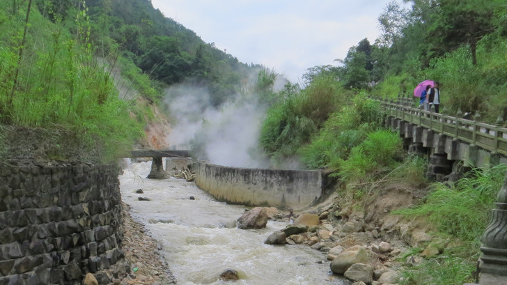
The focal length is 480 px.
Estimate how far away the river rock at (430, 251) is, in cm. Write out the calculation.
Edges: (421, 255), (442, 246)
Actual span ≈ 38.0 cm
Span in the image = sqrt((442 - 421)^2 + (255 - 246)^2) = 23 px
Distance from the camera = focal length * actual span / span in the image = 480 * 38.0 / 23 = 793.0 cm
